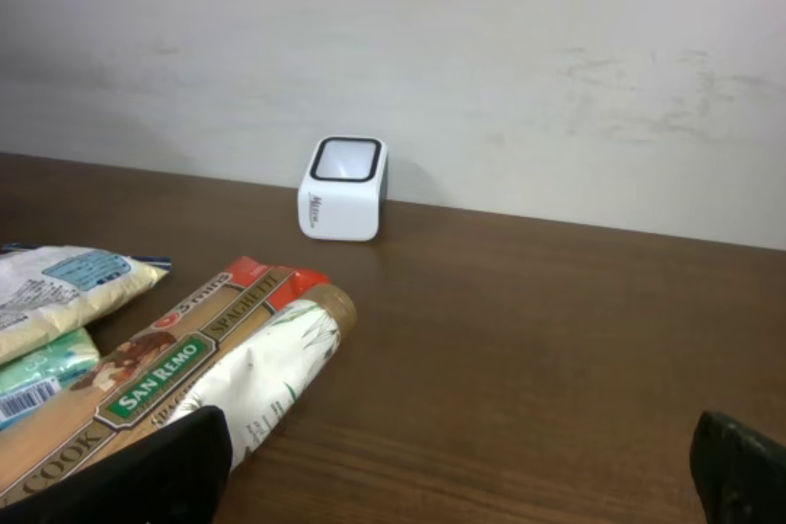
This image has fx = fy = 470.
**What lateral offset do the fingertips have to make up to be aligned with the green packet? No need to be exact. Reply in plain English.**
It's 248 millimeters to the left.

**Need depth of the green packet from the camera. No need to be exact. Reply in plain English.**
Looks like 272 millimeters.

